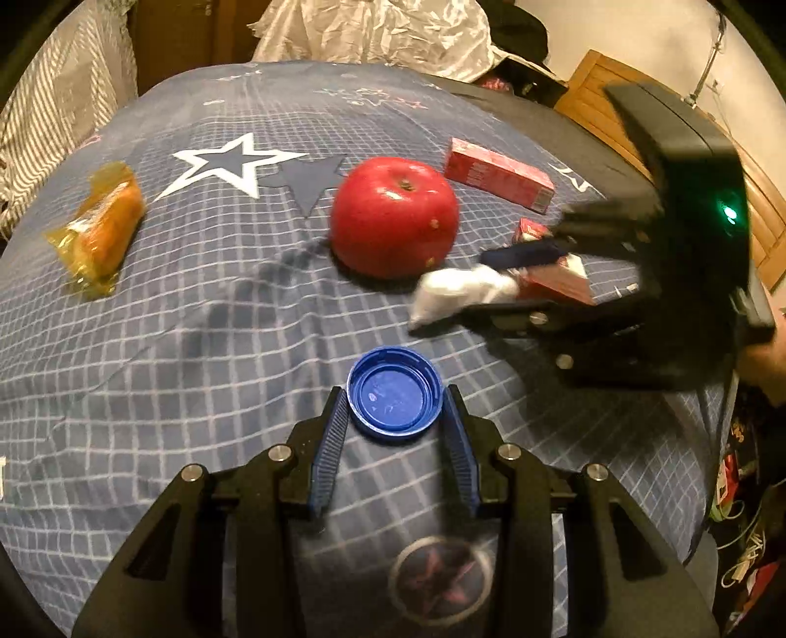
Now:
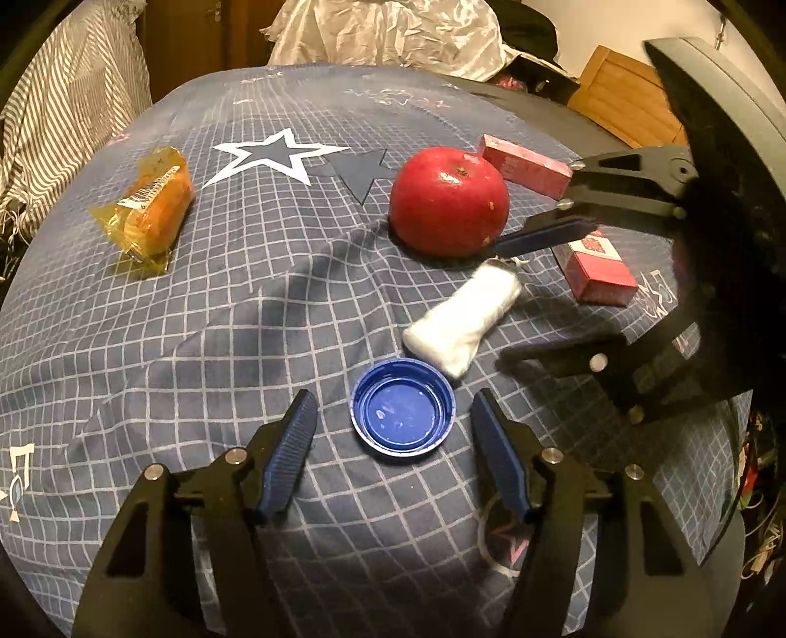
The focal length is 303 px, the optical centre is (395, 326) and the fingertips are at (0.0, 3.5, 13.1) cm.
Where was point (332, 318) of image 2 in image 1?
[253, 348]
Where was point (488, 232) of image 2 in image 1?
[432, 252]
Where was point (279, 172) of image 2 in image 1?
[228, 184]
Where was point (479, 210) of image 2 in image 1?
[421, 228]
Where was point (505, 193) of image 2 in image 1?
[455, 208]
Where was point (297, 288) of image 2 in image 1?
[220, 317]
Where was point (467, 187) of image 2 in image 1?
[409, 202]
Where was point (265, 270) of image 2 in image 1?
[195, 296]
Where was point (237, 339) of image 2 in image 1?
[159, 372]
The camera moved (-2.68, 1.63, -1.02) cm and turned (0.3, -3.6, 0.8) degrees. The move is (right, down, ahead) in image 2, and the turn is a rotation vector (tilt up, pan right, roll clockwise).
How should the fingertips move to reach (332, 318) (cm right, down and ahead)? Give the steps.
In image 1: (253, 348)
Lens distortion: too large to triangulate
Depth by eye ≈ 14.0 cm
Right of the camera = (x - centre x) × depth / focal length = (332 - 395) × 14.0 / 303 = -2.9 cm
Down from the camera = (y - centre y) × depth / focal length = (318 - 326) × 14.0 / 303 = -0.4 cm
From the fingertips = (right, down, depth) - fingertips = (-2.9, -0.4, 14.0) - (0.0, 3.5, 13.1) = (-2.9, -3.9, 0.9) cm
Between the fingers? no
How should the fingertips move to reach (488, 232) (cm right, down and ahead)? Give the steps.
In image 1: (432, 252)
Lens distortion: too large to triangulate
Depth by eye ≈ 17.4 cm
Right of the camera ≈ 5.7 cm
Down from the camera ≈ -5.8 cm
From the fingertips = (right, down, depth) - fingertips = (5.7, -5.8, 17.4) - (0.0, 3.5, 13.1) = (5.7, -9.3, 4.3) cm
Between the fingers? no
